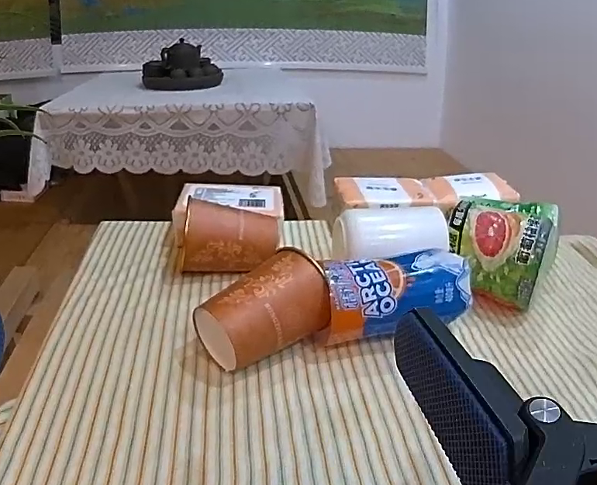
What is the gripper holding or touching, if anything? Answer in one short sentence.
The gripper does not appear to be holding anything.
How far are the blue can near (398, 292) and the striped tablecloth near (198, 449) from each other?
roughly 7.1 inches
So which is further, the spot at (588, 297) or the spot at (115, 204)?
the spot at (115, 204)
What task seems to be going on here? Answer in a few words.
Picking up or tidying tabletop items
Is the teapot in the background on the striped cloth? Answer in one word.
No
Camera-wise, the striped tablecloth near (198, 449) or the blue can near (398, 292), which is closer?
the striped tablecloth
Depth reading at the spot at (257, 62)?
roughly 68.2 inches
